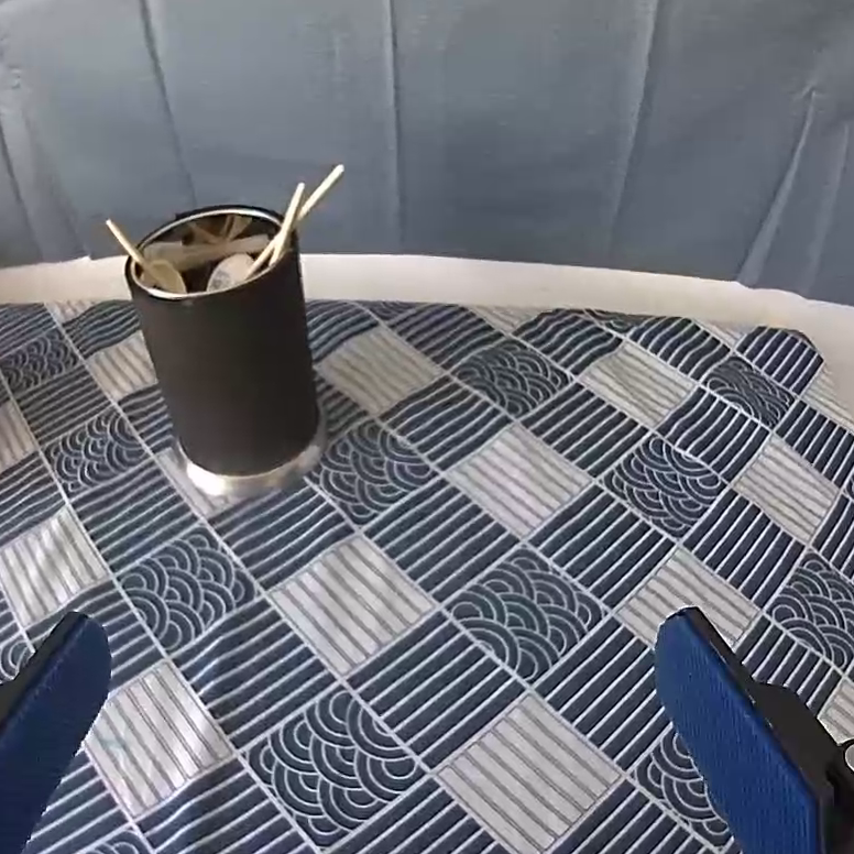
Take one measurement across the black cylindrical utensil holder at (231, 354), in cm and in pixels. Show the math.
Real size ~ 9.7 cm
Edges: (157, 379), (310, 358)
Size in the image = sqrt((310 - 157)**2 + (379 - 358)**2) = 154 px
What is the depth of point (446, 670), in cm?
36.7
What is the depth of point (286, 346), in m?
0.406
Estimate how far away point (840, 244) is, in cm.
52.9
